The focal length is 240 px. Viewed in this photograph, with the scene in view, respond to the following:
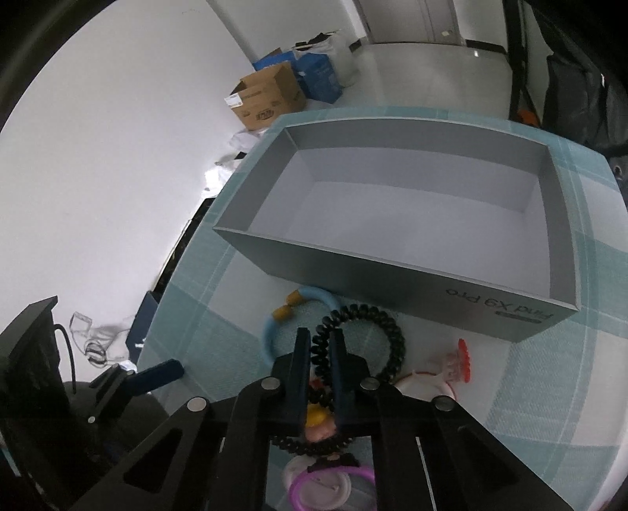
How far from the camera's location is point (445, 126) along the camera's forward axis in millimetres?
107

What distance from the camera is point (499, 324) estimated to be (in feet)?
0.286

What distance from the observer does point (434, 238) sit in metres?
0.144

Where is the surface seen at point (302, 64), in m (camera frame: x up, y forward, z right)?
(0.946, 0.797, -0.083)

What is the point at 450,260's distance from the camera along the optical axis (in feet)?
0.442

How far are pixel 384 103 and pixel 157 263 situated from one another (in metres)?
1.254

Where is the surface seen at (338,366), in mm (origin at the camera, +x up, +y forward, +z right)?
(-37, 90, 7)

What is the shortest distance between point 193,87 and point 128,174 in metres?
0.442

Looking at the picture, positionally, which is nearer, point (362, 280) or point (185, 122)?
point (362, 280)

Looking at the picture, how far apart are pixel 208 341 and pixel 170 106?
976 millimetres

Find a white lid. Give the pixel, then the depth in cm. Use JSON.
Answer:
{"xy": [428, 383], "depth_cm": 11.0}

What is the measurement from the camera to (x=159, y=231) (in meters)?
0.819

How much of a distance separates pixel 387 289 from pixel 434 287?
26 mm

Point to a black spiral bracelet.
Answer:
(393, 334)

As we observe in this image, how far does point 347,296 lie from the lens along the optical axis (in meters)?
0.148

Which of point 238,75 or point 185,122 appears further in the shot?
point 238,75

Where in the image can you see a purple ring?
[334,488]

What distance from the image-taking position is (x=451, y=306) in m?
0.093

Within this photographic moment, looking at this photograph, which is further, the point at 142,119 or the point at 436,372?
the point at 142,119

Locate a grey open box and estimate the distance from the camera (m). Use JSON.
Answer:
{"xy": [412, 271], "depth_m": 0.080}

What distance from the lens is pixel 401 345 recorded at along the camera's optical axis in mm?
124
